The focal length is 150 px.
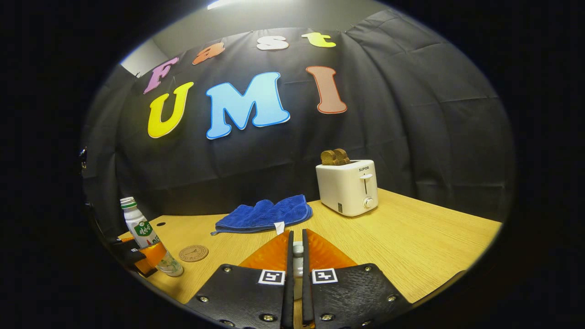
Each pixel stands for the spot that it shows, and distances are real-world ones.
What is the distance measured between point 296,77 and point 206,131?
544 millimetres

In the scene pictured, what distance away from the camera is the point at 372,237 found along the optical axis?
24.6 cm

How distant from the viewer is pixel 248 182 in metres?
0.59

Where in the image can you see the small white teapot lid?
(297, 252)

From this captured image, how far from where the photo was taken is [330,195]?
463mm

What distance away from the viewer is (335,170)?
40.6cm

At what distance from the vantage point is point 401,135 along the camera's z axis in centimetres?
53.4

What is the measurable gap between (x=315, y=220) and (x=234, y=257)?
25.9 centimetres

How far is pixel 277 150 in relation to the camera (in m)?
0.61

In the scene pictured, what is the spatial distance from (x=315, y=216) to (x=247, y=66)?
0.88 meters

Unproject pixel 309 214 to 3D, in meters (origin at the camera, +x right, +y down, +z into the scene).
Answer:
(0.047, 0.163, 0.434)

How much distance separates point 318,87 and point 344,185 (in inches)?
23.38

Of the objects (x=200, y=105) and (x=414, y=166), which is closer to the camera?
(x=414, y=166)

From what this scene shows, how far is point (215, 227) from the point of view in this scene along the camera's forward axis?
0.39m

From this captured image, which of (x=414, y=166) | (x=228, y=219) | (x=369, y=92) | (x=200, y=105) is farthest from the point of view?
(x=369, y=92)

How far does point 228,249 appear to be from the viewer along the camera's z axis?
277mm

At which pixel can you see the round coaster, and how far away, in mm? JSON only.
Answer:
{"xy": [194, 252], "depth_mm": 241}

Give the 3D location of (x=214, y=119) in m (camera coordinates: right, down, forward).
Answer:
(-0.364, -0.253, 0.553)

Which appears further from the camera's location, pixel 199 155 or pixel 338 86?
pixel 338 86
